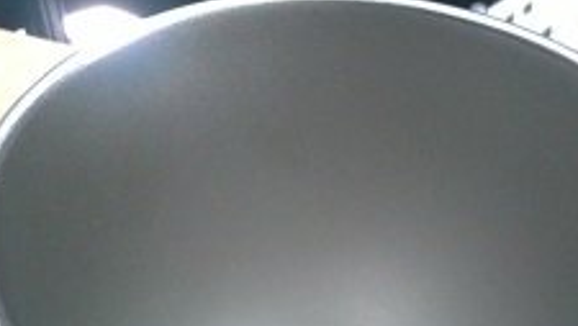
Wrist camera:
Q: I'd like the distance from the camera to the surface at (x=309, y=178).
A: 12.2cm
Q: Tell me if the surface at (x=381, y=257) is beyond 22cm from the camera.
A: no
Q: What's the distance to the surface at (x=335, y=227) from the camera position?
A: 12.7cm
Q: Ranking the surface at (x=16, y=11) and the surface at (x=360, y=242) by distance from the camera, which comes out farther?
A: the surface at (x=16, y=11)
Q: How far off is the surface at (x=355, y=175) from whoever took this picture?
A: 12.1cm
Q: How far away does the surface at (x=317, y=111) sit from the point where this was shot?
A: 11.5cm
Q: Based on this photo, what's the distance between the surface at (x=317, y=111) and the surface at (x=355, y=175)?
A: 1.7cm
